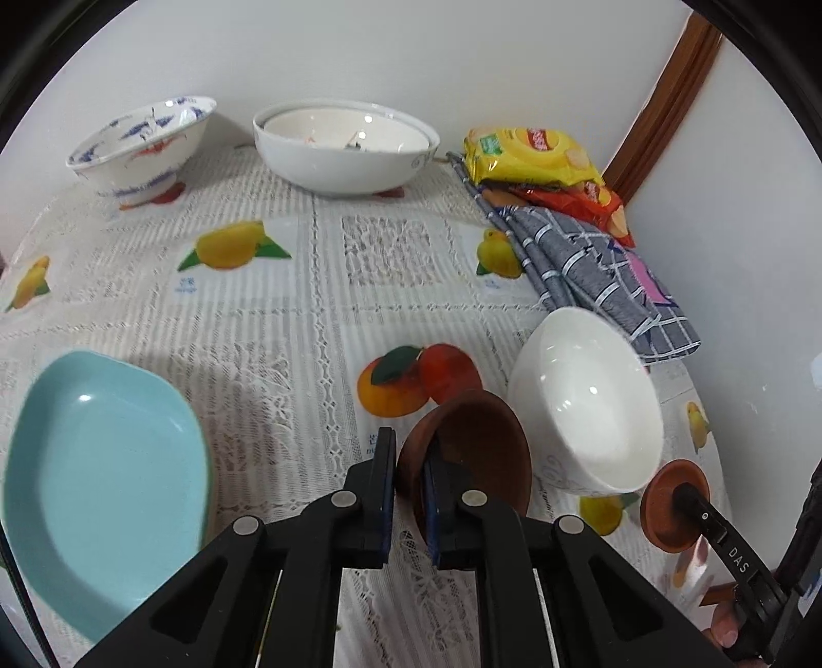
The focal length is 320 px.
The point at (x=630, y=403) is 1.6 inches above the tabletop.
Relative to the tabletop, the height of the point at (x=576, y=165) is 3.8 inches.
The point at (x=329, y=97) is 2.6 inches above the tabletop.
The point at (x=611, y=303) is 2.2 inches above the tabletop.
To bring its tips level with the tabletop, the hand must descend 1.6 inches.
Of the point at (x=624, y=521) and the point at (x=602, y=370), the point at (x=624, y=521) is lower.
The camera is 6.5 inches above the tabletop.
